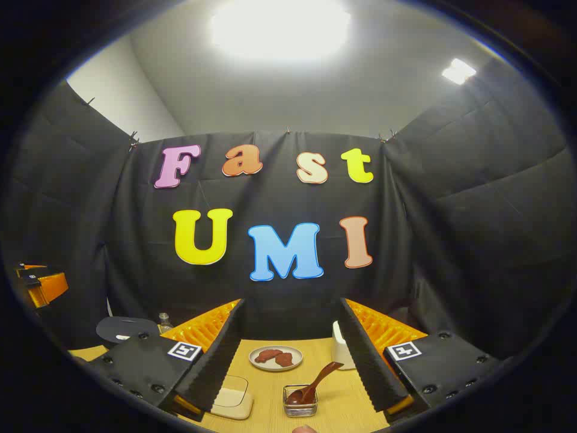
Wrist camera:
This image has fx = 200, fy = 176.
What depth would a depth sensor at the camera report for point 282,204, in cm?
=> Measured from the camera, point 282,204 is 102 cm away.
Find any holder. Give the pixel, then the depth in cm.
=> 338,352, 44 cm
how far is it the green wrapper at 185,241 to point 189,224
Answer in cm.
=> This image doesn't seem to have a green wrapper in it.
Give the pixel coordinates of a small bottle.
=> 164,322
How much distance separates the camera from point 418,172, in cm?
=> The camera is separated from point 418,172 by 90 cm.
